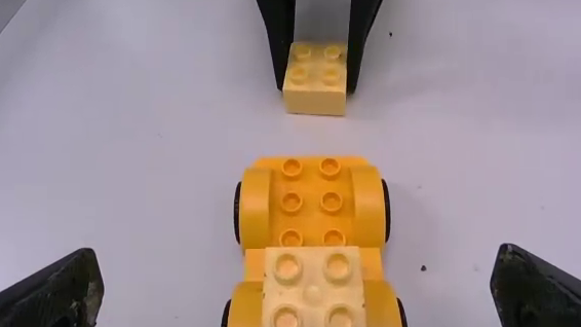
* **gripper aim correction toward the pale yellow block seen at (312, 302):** right 0.5 cm; down 2.9 cm
